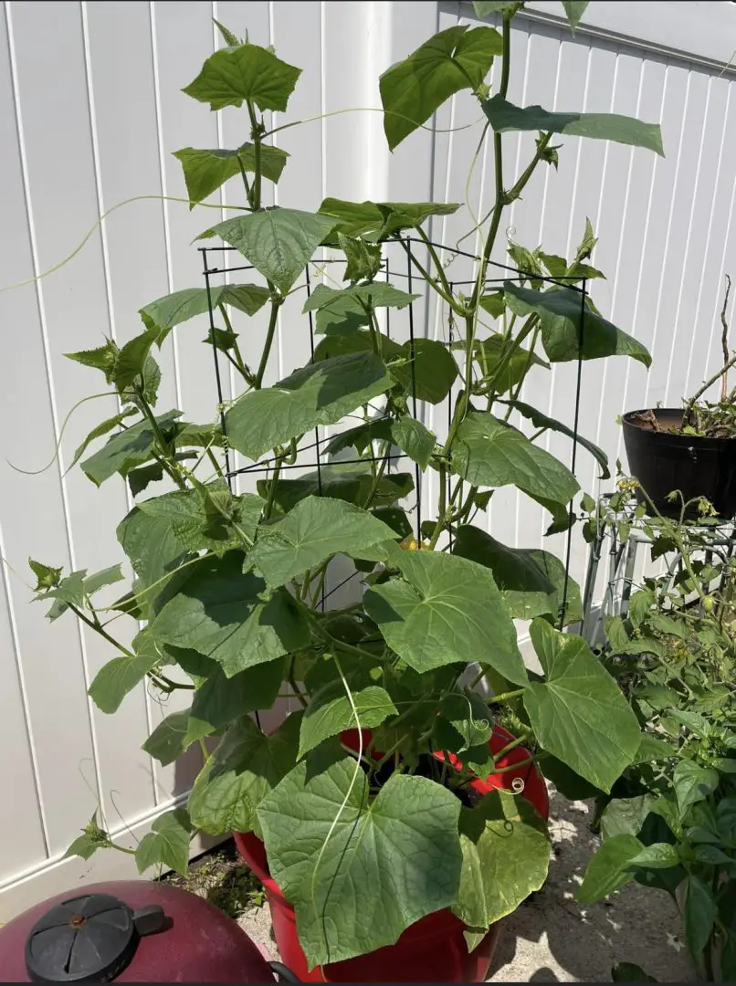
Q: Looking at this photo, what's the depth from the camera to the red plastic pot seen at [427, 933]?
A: 1.23 m
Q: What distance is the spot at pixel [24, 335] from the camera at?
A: 1.38 m
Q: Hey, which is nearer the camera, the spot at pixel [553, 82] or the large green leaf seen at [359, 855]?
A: the large green leaf seen at [359, 855]
